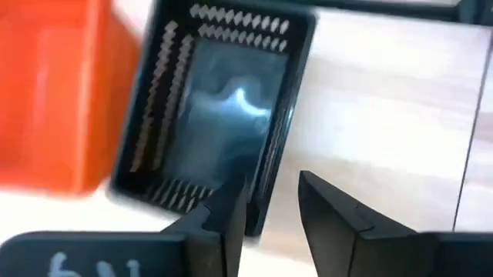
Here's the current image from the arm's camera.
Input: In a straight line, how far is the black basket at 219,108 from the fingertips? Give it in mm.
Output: Approx. 135 mm.
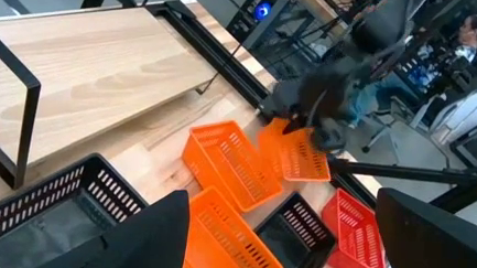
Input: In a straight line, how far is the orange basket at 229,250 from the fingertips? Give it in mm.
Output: Approx. 428 mm.
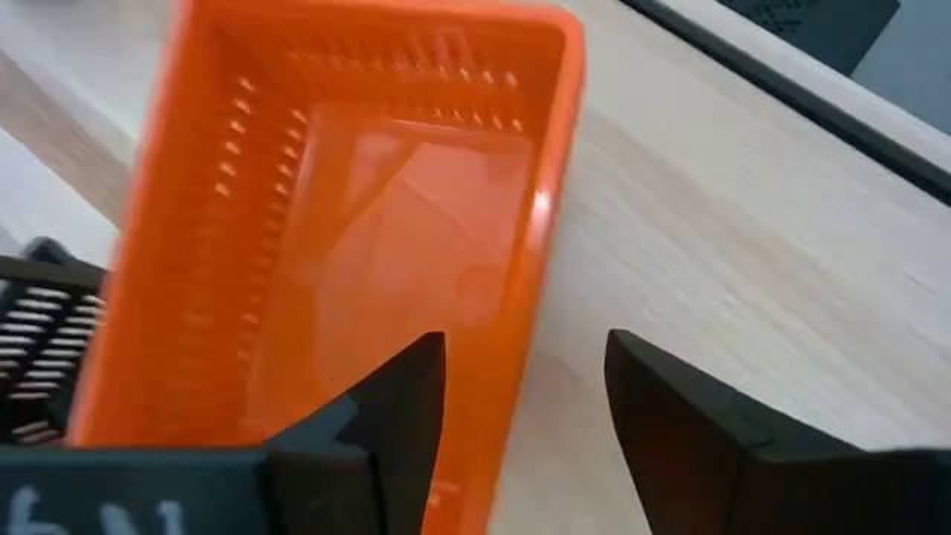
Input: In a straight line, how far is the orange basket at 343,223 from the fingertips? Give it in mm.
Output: Approx. 97 mm.
